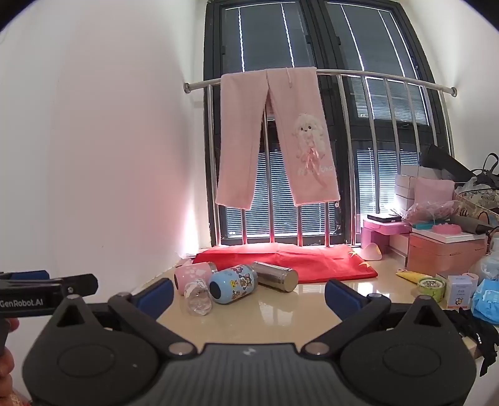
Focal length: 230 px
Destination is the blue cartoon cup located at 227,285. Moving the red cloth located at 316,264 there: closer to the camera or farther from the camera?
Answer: closer
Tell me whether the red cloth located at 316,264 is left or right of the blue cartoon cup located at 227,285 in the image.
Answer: right
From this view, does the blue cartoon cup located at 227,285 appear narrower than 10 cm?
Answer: yes
